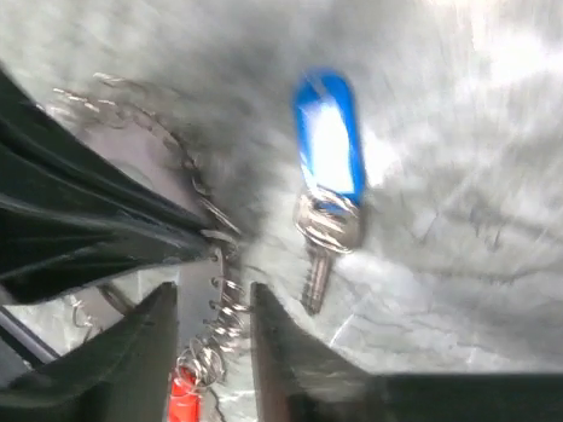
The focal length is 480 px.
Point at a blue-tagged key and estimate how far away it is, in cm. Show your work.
Location: (329, 219)
Opposite edges: (329, 70), (331, 270)
Size in pixels = sqrt((331 - 329)^2 + (270 - 70)^2) = 200 px
Physical size ≈ 7.2 cm
Depth = focal length * physical size / size in pixels = 480 * 7.2 / 200 = 17.3 cm
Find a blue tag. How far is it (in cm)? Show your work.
Location: (323, 103)
Opposite edges: (318, 70), (336, 192)
Size in pixels = sqrt((336 - 318)^2 + (192 - 70)^2) = 123 px
Physical size ≈ 4.2 cm
Depth = focal length * physical size / size in pixels = 480 * 4.2 / 123 = 16.4 cm
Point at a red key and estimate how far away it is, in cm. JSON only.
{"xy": [184, 400], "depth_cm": 26.3}
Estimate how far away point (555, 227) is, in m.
0.131
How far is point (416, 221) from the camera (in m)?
0.156
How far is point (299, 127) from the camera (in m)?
0.171
